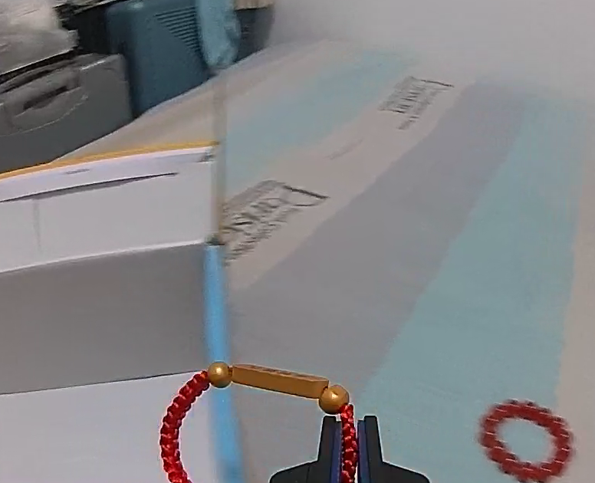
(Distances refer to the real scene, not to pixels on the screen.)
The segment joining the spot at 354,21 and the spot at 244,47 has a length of 33.3 cm.
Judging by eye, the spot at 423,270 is 48.9 cm from the camera.
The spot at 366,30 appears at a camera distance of 119.8 cm.
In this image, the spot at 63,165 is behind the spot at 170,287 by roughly 19.1 cm.
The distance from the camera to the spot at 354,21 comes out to 120.2 cm.
